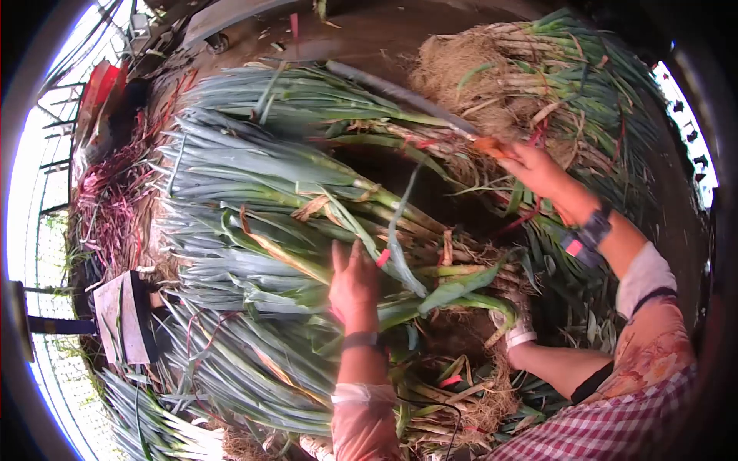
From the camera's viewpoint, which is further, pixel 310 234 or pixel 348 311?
pixel 310 234

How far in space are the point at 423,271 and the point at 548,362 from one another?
39.1 centimetres

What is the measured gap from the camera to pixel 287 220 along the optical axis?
41.6 centimetres

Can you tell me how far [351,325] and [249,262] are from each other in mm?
242

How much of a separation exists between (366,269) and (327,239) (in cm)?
10.1

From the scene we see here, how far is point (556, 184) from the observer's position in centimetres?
25.2

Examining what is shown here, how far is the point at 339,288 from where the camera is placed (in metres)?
0.38

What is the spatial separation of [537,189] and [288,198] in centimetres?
42.5

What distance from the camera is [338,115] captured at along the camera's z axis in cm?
47.8

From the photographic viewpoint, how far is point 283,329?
0.45 m

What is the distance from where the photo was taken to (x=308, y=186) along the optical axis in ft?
1.35

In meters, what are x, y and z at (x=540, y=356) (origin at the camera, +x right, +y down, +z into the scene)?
(0.408, 0.277, 0.404)

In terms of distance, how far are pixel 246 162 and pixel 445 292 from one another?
0.45 metres

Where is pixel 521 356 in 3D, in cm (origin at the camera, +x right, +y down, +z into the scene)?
(37.9, 29.0, 44.7)

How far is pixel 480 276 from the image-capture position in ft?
1.23

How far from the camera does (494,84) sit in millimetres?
428

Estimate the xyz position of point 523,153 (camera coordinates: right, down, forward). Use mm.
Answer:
(230, -129, 280)

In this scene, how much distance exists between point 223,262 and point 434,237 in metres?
0.44

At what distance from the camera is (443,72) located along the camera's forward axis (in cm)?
52.4
